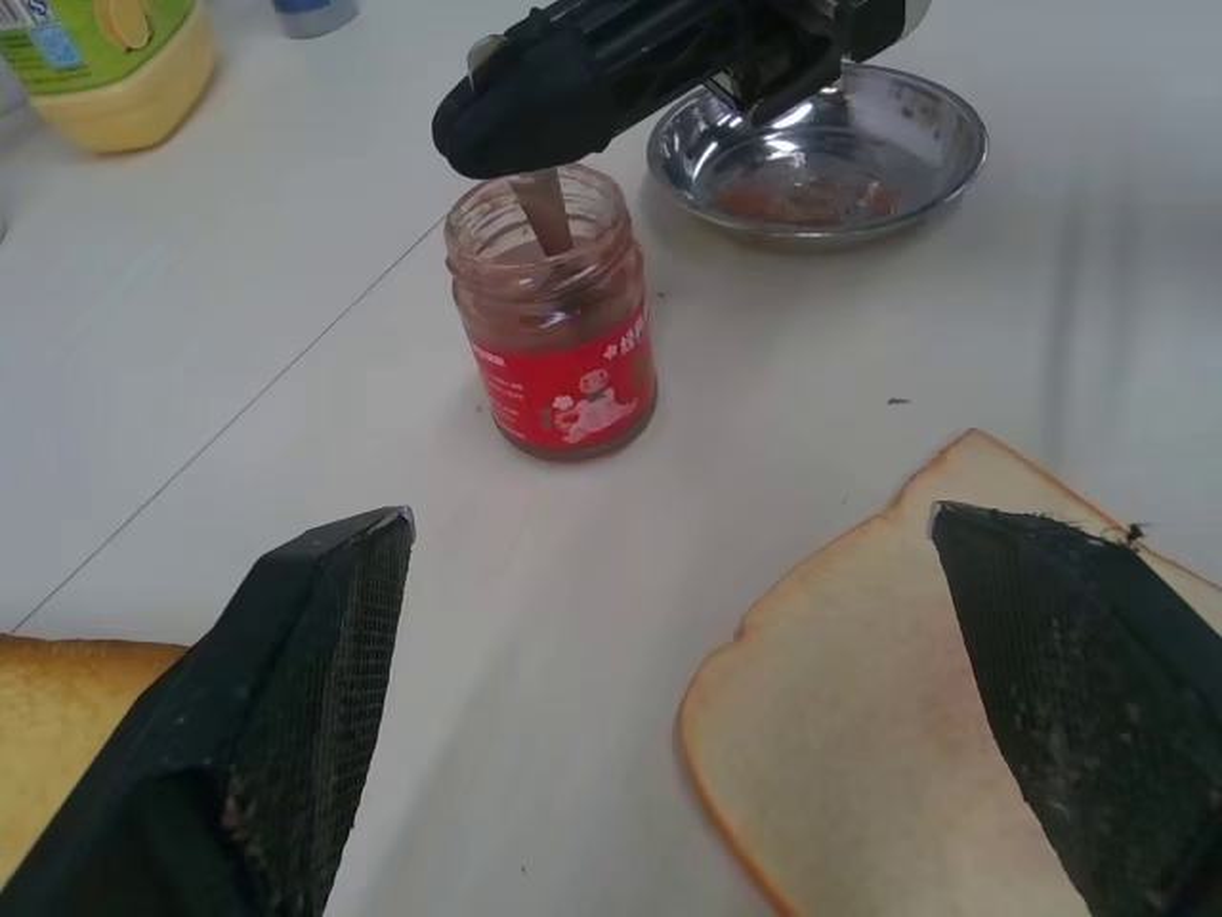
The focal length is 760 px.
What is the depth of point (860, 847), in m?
0.161
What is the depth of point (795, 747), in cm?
17.5
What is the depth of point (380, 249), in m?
0.351
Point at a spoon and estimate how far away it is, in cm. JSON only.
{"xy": [543, 207], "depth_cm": 20.8}
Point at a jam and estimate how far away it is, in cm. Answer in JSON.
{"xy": [556, 314], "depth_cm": 20.4}
